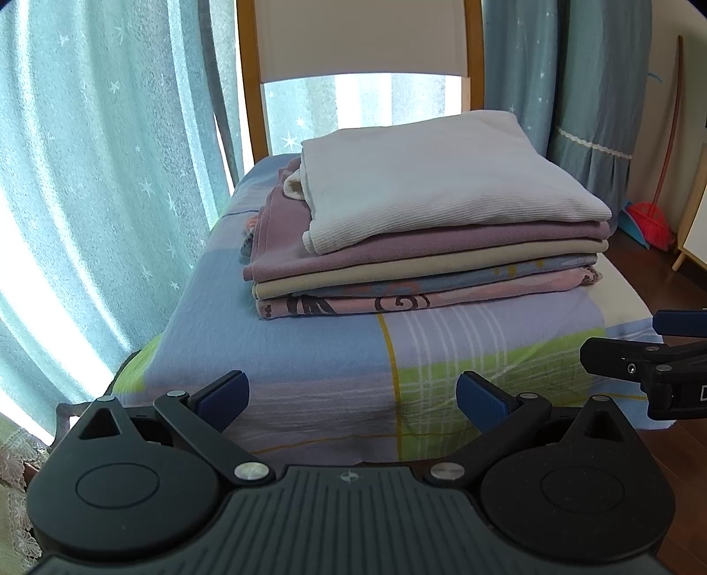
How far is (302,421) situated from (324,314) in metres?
0.059

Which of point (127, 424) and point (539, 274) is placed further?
point (539, 274)

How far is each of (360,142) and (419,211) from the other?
102 mm

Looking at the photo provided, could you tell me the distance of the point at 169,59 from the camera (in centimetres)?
22.0

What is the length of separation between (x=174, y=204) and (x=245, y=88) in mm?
167

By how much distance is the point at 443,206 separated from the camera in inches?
6.14

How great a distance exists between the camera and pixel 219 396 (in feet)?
0.370

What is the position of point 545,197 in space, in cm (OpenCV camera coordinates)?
(11.2, -6.1, 15.9)

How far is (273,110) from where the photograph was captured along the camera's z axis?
16.07 inches

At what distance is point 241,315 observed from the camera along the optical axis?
0.607 ft

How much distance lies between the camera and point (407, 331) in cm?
17.2

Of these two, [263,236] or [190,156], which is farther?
[190,156]

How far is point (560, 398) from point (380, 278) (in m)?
0.133

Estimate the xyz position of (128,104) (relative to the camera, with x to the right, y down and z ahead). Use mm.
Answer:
(-251, -224, 254)

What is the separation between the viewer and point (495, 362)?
0.161 meters

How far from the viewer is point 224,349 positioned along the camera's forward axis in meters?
0.169

